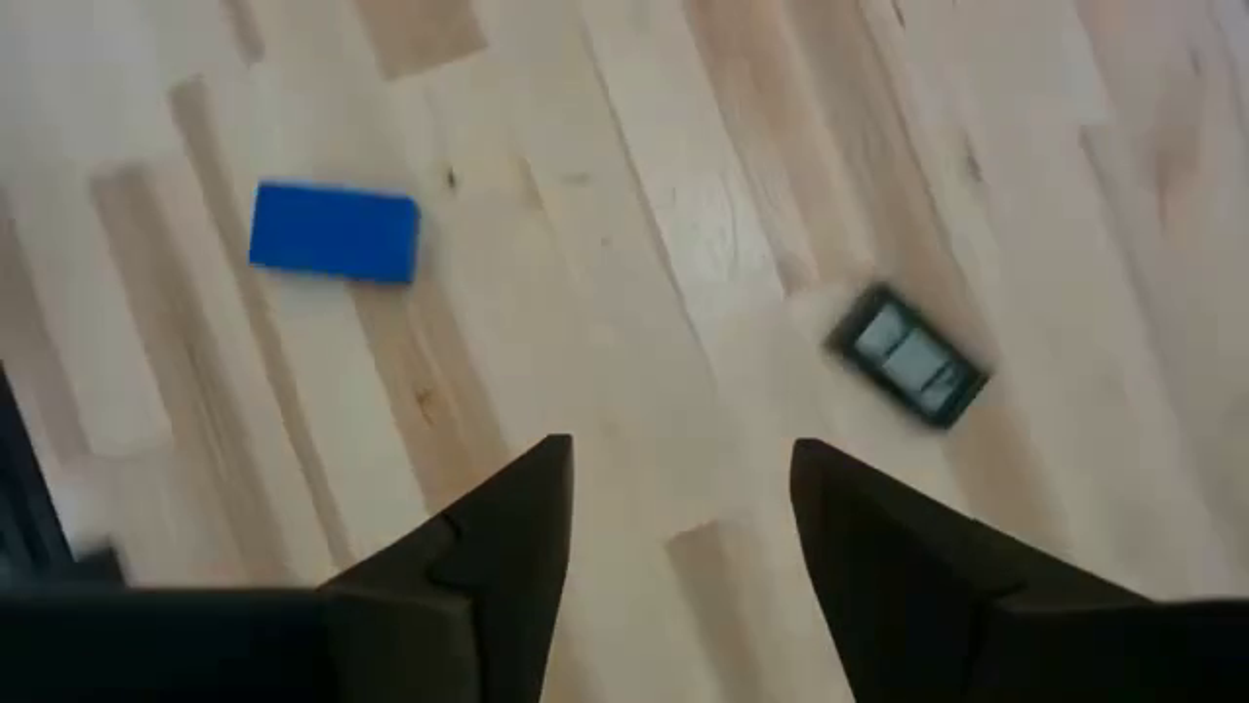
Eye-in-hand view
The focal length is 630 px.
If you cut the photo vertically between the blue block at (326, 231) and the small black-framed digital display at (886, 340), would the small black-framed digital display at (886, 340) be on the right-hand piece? yes
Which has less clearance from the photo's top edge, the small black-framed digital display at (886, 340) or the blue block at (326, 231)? the blue block
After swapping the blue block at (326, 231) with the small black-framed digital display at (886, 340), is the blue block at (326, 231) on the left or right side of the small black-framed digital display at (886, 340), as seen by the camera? right
